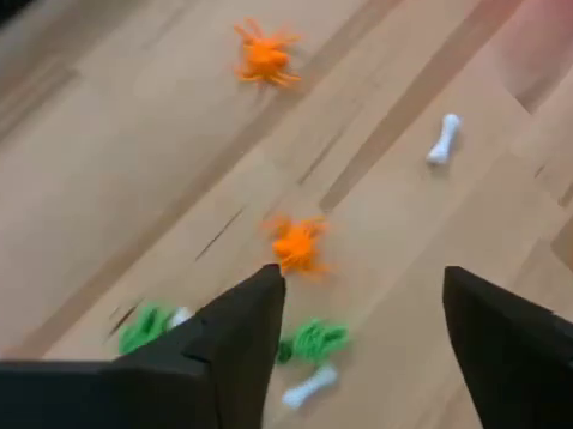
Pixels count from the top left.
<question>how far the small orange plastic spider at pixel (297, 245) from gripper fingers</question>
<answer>It's 6.0 cm.</answer>
